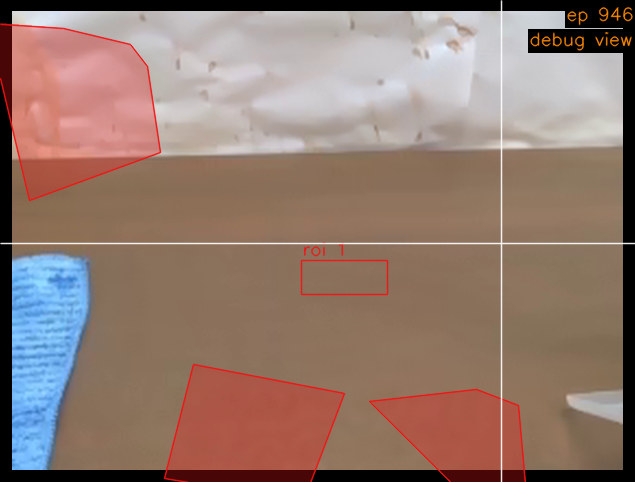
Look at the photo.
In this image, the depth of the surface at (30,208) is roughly 20.0 in.
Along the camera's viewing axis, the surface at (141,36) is 21.9 in out.
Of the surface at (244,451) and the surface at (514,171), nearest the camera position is the surface at (244,451).
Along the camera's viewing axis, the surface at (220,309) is 16.5 in out.
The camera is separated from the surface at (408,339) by 16.0 in.
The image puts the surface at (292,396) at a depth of 14.2 in.
